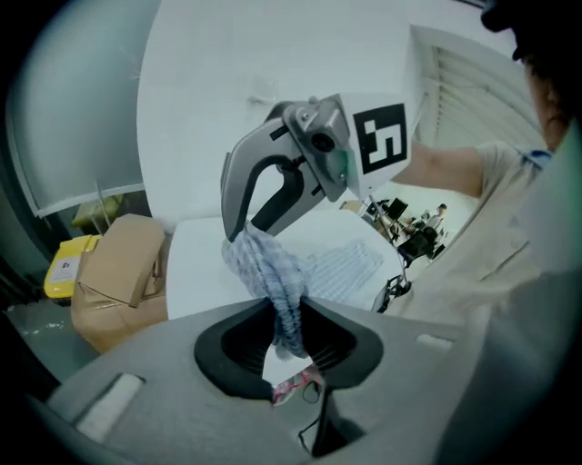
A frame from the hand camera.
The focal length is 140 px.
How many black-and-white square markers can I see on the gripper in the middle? Just one
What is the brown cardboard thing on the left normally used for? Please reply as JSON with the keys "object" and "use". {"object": "cardboard box", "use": "storing or shipping things"}
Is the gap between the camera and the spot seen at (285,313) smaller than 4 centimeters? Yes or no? No.
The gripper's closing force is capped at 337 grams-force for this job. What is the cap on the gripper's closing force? The closing force is capped at 337 grams-force.
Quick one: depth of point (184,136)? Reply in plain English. Somewhere near 31.8 centimeters.
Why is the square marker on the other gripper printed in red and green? The square marker is actually printed in black and white, not red and green.
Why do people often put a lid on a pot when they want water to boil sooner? A lid traps heat and steam, so the water warms up faster.
